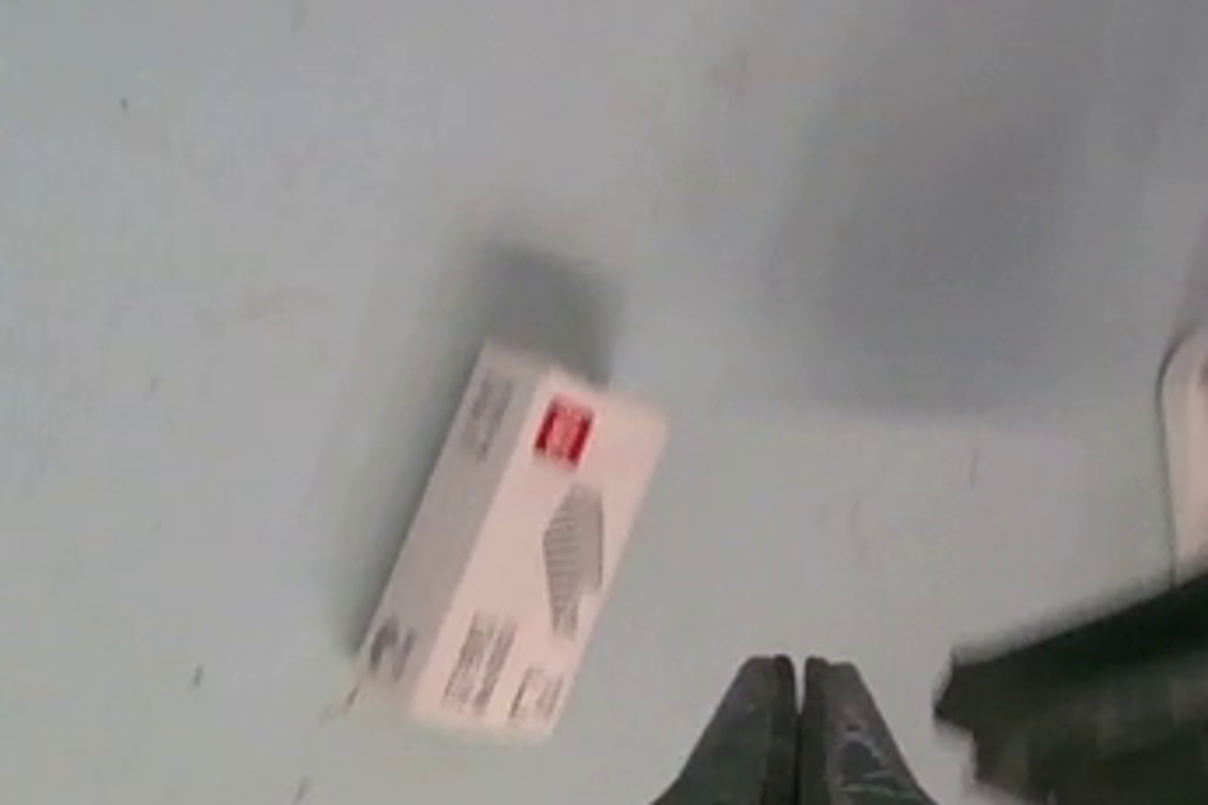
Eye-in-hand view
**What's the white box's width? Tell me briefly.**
The white box is approximately 1.2 inches in width.

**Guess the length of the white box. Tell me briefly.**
The longest measurement of the white box is around 2.1 inches.

